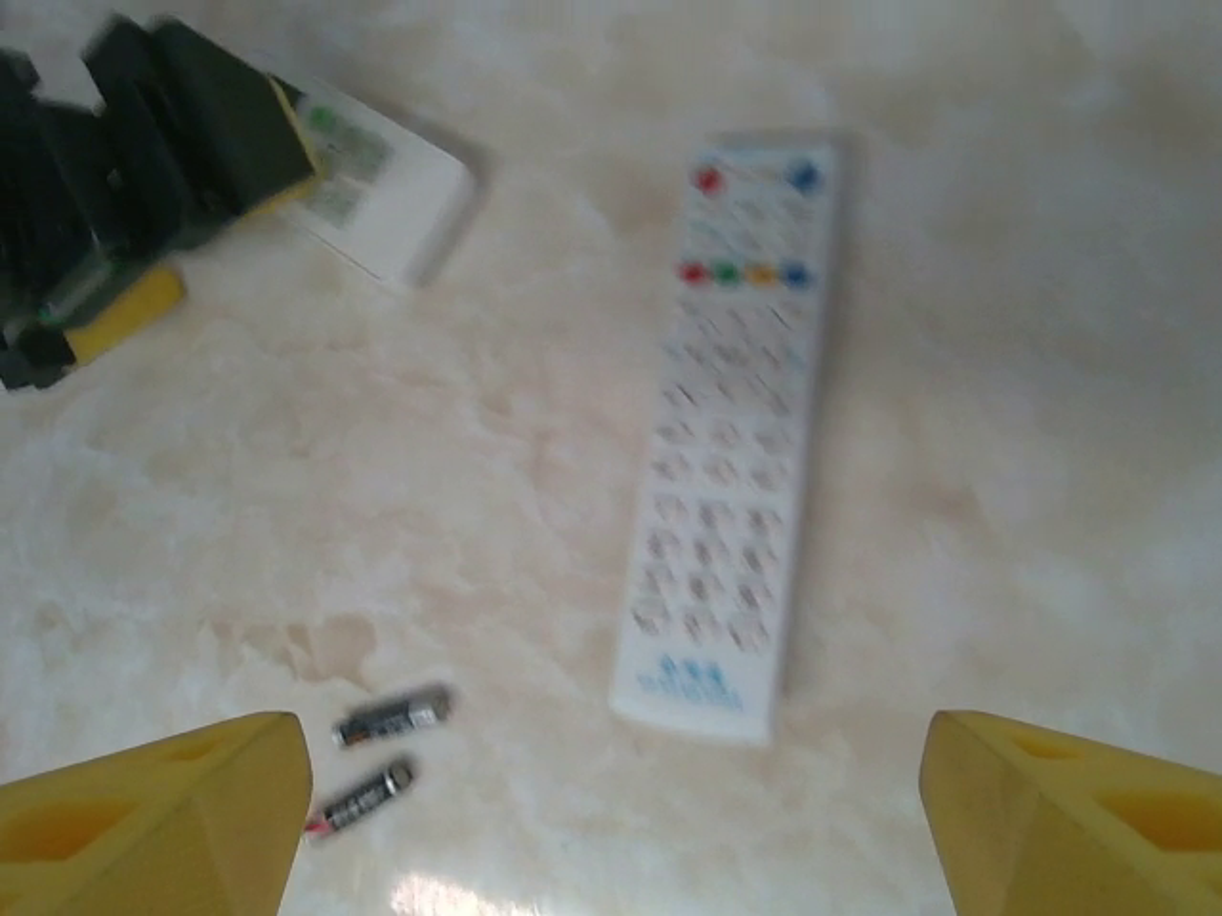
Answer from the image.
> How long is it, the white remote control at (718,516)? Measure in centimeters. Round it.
18 cm end to end.
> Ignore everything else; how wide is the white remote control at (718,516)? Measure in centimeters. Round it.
The white remote control at (718,516): about 5 cm.
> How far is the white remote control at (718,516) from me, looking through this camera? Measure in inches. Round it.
It's 9 in away.
